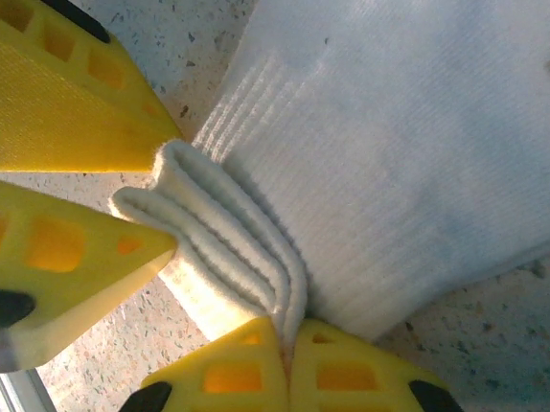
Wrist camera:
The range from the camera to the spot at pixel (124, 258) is 3.1 inches.
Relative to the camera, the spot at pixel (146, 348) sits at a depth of 5.8 inches.
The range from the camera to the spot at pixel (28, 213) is 2.7 inches.
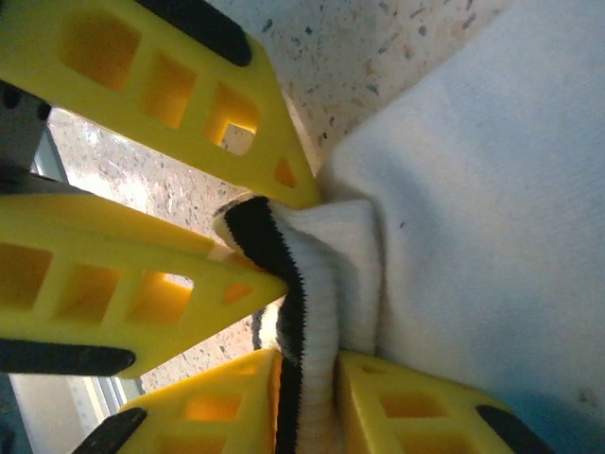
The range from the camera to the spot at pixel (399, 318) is 3.0 inches.
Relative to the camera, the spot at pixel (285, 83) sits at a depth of 3.9 inches.
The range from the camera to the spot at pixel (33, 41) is 2.0 inches.
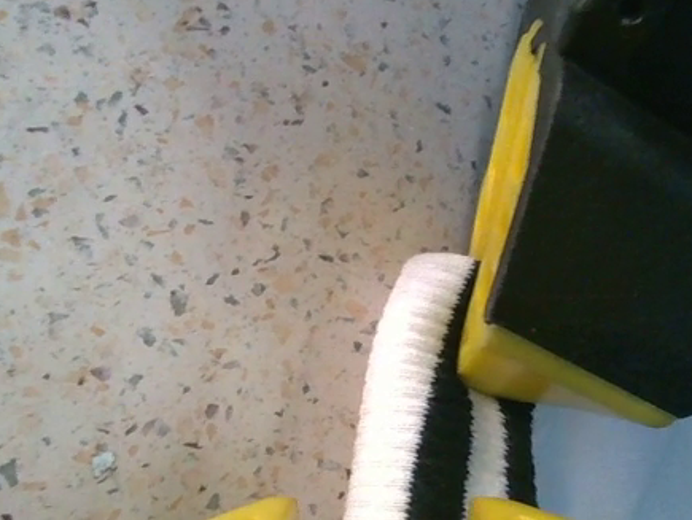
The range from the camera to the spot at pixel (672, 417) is 3.7 inches.
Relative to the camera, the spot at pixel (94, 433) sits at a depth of 4.1 inches.
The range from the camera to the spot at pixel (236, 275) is 4.7 inches.
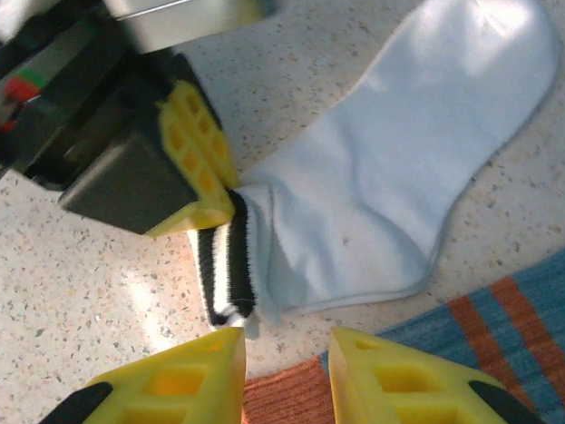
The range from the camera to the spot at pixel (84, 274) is 7.8 inches.
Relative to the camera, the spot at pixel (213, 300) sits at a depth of 5.8 inches.
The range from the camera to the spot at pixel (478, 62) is 7.5 inches.
